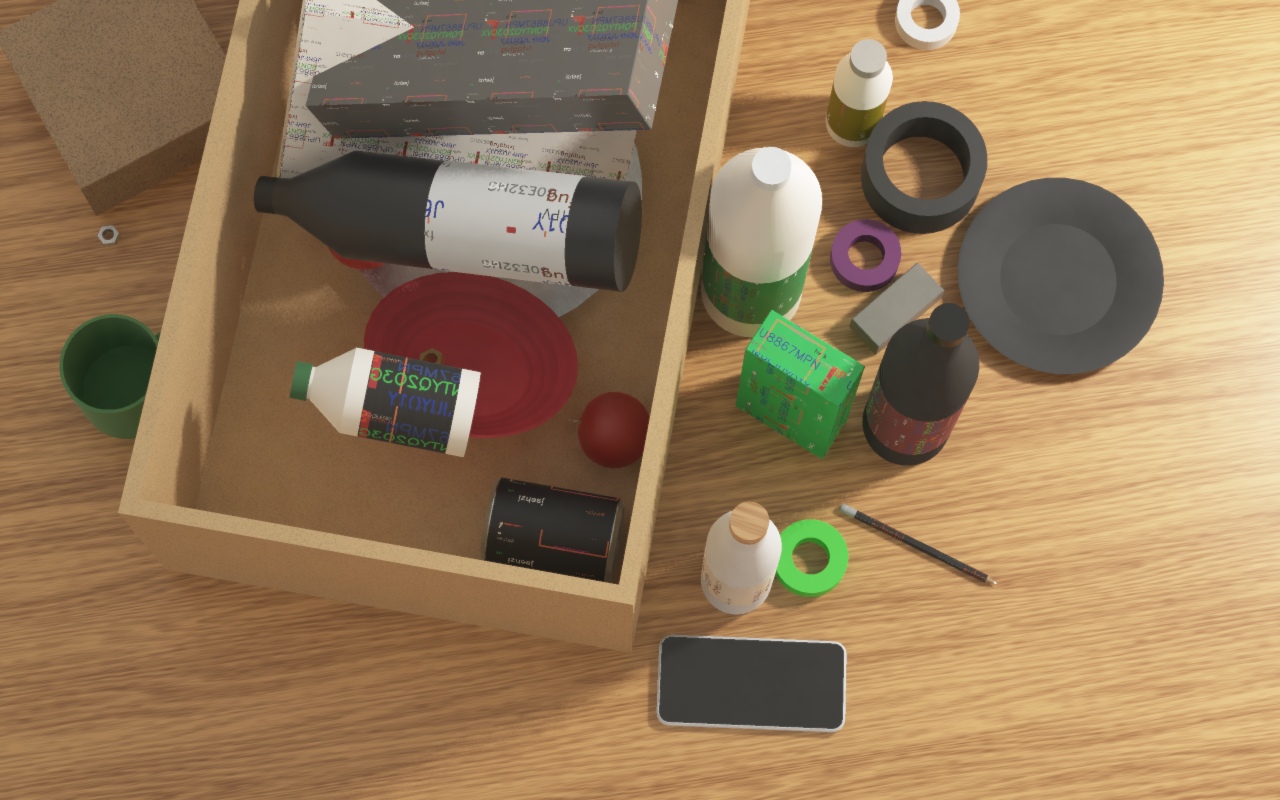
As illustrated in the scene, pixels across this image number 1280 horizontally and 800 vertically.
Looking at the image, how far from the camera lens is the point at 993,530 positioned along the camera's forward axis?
7.294 feet

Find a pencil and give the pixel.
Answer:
(915,543)

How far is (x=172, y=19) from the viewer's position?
7.422ft

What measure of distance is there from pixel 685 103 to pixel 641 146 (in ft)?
0.18

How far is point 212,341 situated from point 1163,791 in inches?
34.38

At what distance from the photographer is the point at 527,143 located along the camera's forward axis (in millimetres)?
2153

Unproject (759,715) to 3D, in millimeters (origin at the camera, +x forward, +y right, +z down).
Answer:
(2172, 99, 262)

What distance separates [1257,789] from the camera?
2.17 m

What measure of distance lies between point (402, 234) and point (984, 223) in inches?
20.92

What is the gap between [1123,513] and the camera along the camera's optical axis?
87.72 inches

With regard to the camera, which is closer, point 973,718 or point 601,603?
point 601,603

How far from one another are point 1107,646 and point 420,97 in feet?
2.41

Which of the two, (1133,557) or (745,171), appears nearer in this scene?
(745,171)

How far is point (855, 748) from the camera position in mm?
2174

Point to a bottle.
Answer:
[392, 399]

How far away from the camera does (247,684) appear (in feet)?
7.16

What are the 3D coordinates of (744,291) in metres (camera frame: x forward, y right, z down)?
(2.143, 0.086, -0.089)

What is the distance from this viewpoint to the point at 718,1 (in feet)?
7.63
